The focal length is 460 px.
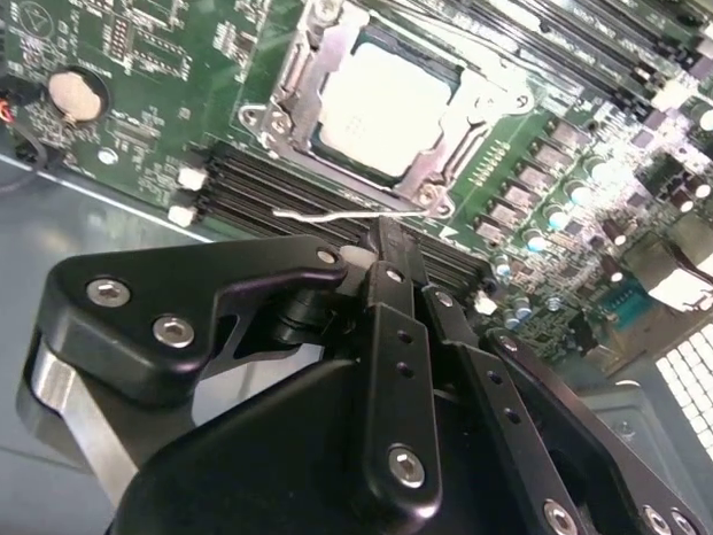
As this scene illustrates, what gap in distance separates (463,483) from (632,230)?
18.3 centimetres

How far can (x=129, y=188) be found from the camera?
0.215 m

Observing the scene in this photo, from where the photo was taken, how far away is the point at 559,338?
0.853 feet

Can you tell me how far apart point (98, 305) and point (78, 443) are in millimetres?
22

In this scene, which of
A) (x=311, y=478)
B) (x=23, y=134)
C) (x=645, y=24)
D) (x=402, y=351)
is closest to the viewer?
(x=311, y=478)

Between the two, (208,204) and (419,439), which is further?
(208,204)

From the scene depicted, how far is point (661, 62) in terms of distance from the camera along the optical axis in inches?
6.34

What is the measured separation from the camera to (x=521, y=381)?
106 mm

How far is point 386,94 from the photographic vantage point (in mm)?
174

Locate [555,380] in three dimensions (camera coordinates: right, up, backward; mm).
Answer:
(49, -28, -110)

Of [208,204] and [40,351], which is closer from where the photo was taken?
[40,351]

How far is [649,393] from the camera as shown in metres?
0.209

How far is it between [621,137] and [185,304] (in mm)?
188

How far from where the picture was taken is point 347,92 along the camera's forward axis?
0.174 m

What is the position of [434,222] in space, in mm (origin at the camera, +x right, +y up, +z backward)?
(37, 22, -218)

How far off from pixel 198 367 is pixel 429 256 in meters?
0.171

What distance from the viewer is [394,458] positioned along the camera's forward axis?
63 millimetres
